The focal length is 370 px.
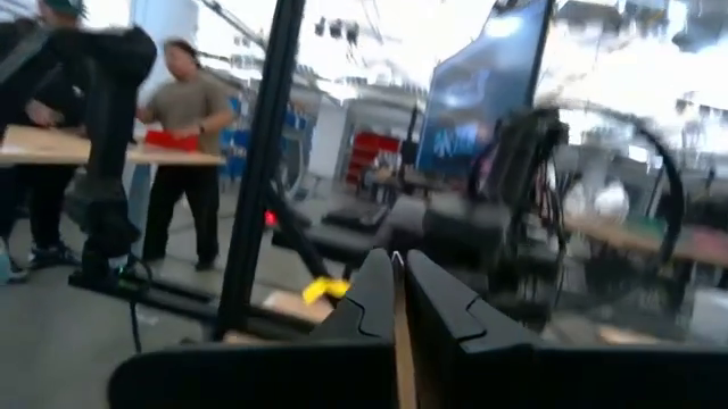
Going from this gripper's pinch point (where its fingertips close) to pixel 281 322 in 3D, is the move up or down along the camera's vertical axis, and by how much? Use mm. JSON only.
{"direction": "down", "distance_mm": 169}

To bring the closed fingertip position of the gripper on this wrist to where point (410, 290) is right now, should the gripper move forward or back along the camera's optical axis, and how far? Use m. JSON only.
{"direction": "back", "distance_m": 0.019}

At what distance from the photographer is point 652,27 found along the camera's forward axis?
3.19m

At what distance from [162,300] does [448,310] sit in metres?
0.63

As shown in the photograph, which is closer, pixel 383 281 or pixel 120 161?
pixel 383 281

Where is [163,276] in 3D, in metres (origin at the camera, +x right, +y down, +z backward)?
(-0.366, 0.124, -0.646)

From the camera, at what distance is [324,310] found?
67.8cm

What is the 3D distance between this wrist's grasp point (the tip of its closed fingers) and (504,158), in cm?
33.6

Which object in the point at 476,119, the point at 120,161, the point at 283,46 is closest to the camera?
the point at 283,46

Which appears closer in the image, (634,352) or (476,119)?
(634,352)

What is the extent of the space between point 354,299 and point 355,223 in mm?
980

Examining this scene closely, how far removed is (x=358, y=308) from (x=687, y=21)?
4414mm

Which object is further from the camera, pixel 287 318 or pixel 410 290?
pixel 287 318

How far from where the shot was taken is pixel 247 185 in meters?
0.53

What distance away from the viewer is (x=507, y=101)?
2.725 ft

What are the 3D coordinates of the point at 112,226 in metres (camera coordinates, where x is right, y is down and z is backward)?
(-0.390, 0.031, -0.551)

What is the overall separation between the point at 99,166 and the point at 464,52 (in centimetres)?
98.7

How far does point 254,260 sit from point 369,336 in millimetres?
526

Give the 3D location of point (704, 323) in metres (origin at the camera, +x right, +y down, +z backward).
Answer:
(2.411, 0.843, -2.624)

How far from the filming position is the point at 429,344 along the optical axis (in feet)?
0.25

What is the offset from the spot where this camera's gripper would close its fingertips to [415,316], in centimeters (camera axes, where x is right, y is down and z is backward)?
(0.0, 0.8, 2.2)

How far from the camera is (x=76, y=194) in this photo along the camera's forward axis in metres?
0.55

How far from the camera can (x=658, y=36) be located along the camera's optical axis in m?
3.19

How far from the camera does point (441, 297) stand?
0.07 metres

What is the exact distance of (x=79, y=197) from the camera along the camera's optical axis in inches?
21.43

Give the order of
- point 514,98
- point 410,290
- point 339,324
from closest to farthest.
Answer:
1. point 339,324
2. point 410,290
3. point 514,98
